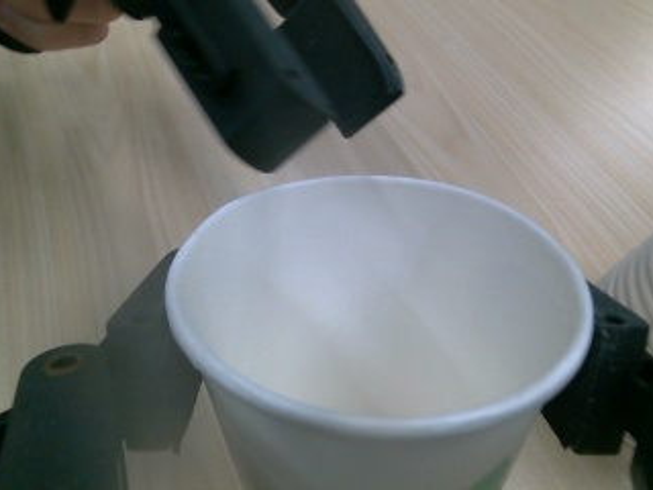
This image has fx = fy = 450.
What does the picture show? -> It shows a close view of a white cup between dark gripper jaws, with another black gripper above it.
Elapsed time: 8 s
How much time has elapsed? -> 8 seconds have elapsed.
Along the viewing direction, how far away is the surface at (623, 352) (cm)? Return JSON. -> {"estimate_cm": 6.9}
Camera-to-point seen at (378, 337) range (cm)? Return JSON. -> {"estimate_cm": 9.6}
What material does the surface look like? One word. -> Wood
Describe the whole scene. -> A white cup with an open top is held between dark gripper jaws over a light wood-grain surface. Another black gripper reaches in from the top of the view. Part of a pale, ridged object shows at the right edge.
